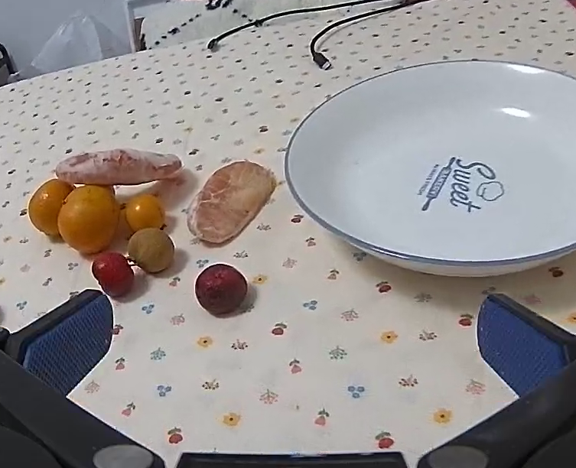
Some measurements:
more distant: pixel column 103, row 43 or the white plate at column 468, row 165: Pixel column 103, row 43.
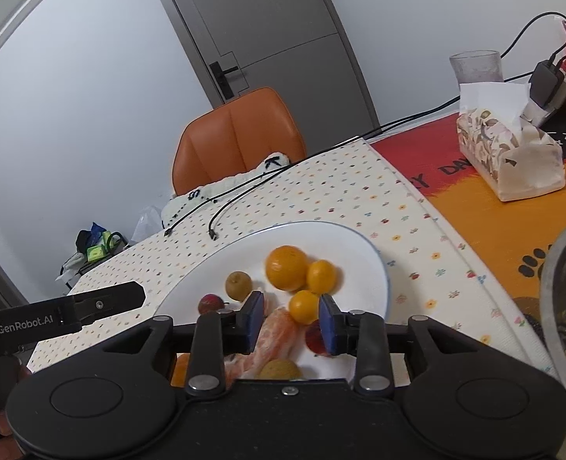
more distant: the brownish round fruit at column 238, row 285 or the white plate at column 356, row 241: The brownish round fruit.
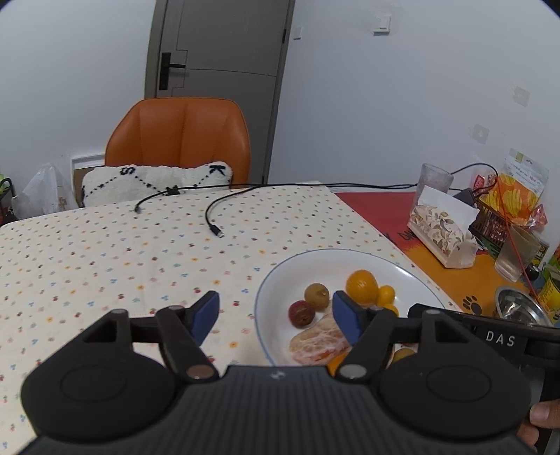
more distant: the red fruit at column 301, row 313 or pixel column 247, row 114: Pixel column 247, row 114.
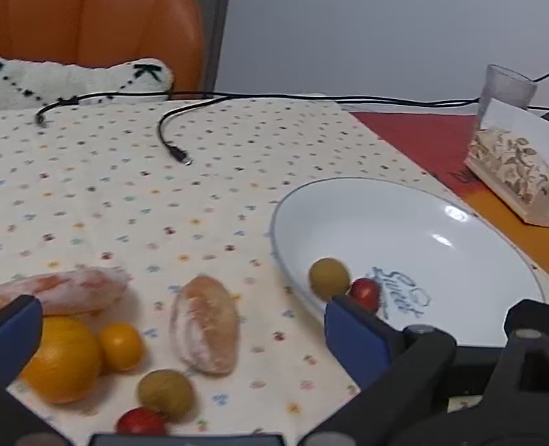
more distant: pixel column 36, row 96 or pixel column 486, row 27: Pixel column 486, row 27.
